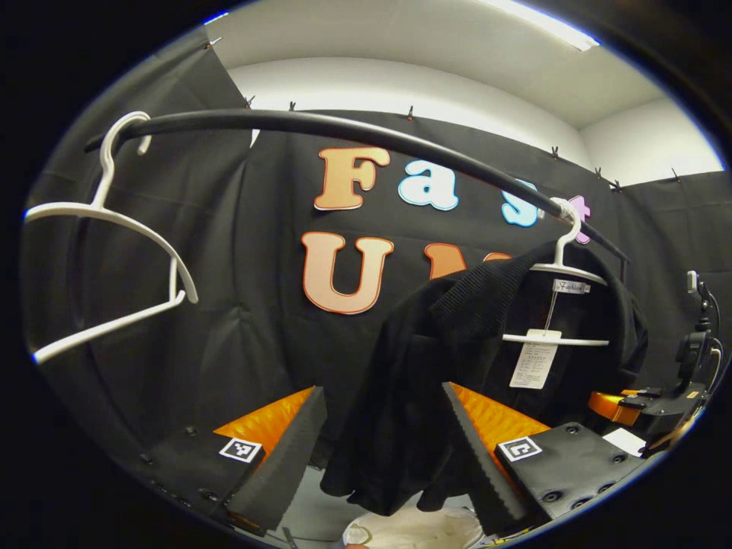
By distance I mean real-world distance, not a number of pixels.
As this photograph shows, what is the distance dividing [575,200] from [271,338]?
1.479m

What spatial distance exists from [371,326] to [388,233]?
39.6 centimetres

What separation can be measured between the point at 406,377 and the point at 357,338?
2.151 ft

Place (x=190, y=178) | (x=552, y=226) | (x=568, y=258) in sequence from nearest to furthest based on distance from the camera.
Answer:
1. (x=568, y=258)
2. (x=190, y=178)
3. (x=552, y=226)

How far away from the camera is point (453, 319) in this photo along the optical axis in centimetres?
24.6

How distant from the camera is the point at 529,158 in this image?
2.754ft

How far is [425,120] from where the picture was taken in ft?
3.067

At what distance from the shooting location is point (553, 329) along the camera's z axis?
0.223 metres

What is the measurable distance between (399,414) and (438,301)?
6.62 inches

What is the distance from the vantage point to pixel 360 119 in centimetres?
94.9

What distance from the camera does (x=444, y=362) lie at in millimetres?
242

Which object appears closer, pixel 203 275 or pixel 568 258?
pixel 568 258

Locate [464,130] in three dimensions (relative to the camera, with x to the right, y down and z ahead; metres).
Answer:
(0.459, -0.791, 0.912)

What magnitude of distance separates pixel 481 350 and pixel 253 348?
34.42 inches

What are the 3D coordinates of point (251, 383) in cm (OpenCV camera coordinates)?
(-47.1, 49.1, 81.6)

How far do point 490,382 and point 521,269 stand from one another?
160 mm

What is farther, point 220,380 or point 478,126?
point 478,126

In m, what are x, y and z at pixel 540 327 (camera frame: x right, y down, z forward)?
(0.206, 0.072, 0.230)

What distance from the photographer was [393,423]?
25.6 centimetres

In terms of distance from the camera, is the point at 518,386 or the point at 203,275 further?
the point at 203,275

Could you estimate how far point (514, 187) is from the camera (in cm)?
18.7

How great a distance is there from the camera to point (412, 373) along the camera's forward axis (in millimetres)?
259

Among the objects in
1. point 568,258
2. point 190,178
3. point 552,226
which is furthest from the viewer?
point 552,226
